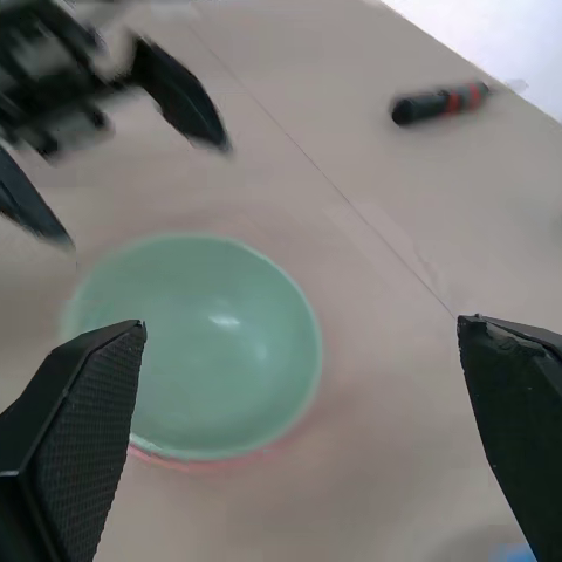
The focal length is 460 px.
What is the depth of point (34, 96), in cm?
18.8
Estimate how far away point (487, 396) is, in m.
0.087
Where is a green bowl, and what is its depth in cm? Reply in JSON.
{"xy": [231, 369], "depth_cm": 29.9}
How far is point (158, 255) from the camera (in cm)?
30.2
